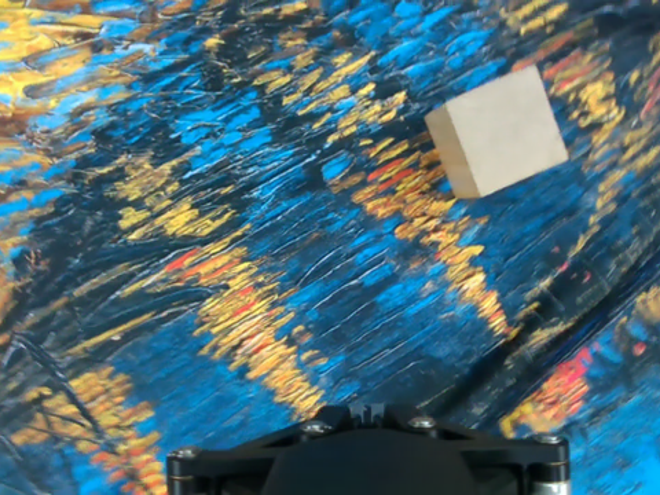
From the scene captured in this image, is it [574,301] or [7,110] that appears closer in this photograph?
[7,110]

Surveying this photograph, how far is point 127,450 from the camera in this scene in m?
0.417

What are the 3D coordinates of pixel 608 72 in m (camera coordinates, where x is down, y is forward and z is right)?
(-0.121, 0.421, 0.192)

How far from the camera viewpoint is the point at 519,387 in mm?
428

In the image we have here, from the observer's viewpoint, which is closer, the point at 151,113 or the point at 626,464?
the point at 151,113

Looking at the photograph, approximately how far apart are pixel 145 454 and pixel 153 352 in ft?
0.222

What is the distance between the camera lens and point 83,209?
0.406m

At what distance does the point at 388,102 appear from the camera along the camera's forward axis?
415 mm

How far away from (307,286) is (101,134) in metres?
0.162

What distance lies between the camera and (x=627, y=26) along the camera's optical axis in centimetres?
41.8

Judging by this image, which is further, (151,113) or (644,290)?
(644,290)

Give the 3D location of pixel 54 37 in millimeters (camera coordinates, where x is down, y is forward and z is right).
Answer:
(-130, 401, -170)

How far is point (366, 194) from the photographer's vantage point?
0.417m

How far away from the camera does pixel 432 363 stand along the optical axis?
0.427 m

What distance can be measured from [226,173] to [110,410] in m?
0.171

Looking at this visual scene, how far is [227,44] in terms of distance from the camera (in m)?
0.406

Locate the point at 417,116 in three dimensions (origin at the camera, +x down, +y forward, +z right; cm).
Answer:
(-8.9, 41.7, 5.9)

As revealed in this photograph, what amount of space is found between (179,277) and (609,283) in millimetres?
297

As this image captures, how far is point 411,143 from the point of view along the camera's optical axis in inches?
16.46

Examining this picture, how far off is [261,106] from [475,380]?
0.235 metres

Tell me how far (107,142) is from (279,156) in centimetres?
10.7
